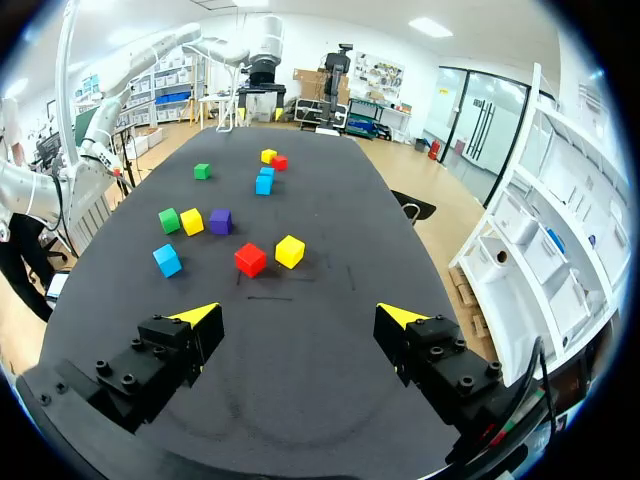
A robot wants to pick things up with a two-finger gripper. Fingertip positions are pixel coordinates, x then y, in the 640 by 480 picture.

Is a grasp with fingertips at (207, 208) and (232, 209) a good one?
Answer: No

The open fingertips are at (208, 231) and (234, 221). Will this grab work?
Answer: Yes

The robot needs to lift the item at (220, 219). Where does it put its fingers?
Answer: [[208, 224], [236, 227]]

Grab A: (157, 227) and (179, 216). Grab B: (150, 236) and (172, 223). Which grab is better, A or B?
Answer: A

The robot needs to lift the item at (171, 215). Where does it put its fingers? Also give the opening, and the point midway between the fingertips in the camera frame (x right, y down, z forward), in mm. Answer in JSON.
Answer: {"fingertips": [[159, 230], [180, 218]], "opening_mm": 48, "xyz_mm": [-243, -15, 321]}

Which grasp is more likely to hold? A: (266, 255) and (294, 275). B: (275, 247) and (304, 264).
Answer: B

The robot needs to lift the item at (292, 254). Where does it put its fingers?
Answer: [[269, 250], [311, 260]]

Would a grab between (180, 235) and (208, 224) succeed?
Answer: Yes

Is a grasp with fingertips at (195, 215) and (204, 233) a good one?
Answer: Yes

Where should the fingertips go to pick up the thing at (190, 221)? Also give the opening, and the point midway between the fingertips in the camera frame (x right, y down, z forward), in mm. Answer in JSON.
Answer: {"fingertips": [[184, 243], [203, 212]], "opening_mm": 81, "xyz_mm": [-192, -10, 327]}

